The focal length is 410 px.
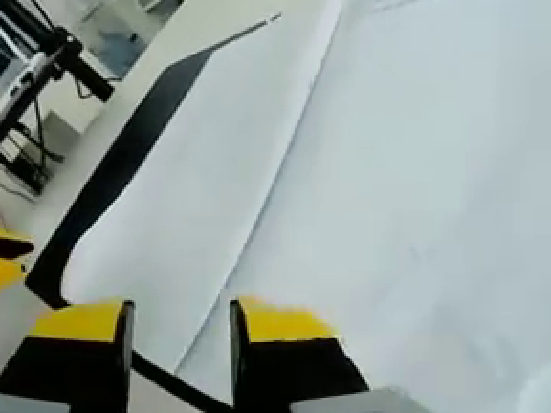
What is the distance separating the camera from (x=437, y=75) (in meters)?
0.179

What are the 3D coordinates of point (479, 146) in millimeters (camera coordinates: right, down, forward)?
(82, -19, 145)

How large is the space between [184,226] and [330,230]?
0.346 feet

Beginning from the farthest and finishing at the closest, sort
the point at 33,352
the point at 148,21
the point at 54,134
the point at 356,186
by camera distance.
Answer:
the point at 148,21, the point at 54,134, the point at 356,186, the point at 33,352

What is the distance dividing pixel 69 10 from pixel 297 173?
4.358 meters

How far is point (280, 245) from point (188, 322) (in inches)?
2.26

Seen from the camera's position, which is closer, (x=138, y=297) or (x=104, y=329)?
(x=104, y=329)

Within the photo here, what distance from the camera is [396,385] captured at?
11.4 cm

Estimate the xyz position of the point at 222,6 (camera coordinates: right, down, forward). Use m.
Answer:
(-0.064, -0.272, 0.503)

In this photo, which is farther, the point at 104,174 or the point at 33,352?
the point at 104,174

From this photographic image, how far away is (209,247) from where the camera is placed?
0.215 meters

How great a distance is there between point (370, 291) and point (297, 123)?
0.392ft

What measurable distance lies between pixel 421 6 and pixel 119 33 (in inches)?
161.35

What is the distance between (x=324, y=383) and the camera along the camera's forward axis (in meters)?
0.083

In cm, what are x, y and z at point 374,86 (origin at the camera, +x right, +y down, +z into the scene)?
(5.4, -6.0, 20.5)

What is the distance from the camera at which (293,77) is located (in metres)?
0.264

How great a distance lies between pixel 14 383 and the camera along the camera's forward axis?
62 mm

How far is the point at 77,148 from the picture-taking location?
1.740ft

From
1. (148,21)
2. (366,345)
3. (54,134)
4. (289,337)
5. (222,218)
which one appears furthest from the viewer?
(148,21)

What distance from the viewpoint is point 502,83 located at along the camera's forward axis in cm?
15.1

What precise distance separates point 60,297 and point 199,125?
0.185m

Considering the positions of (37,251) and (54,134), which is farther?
(54,134)

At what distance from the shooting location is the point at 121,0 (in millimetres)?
3010
